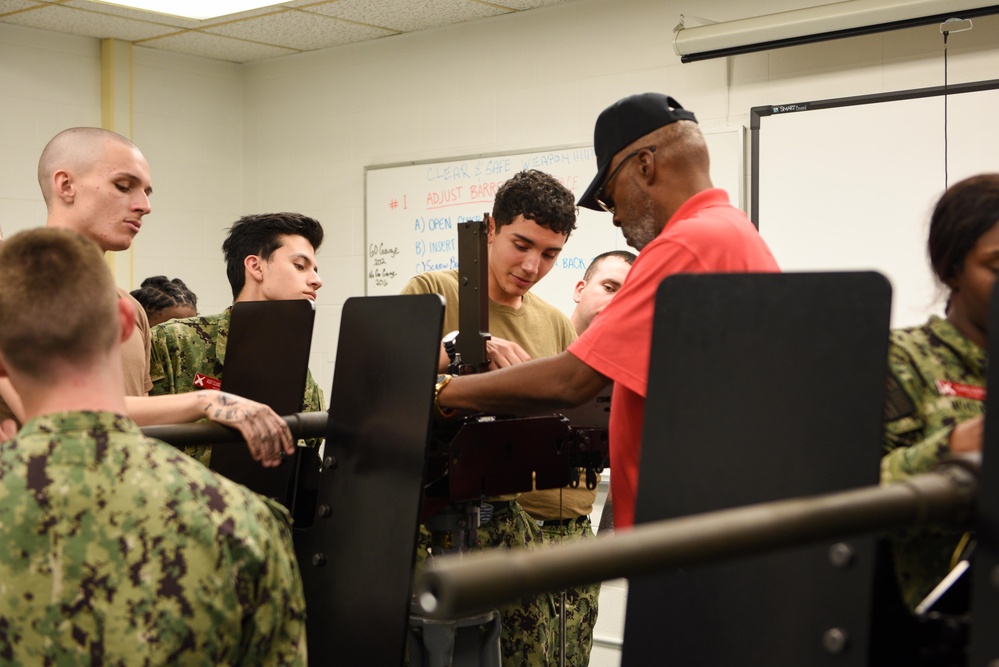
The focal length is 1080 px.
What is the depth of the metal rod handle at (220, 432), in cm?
155.8
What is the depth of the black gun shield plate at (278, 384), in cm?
190.1
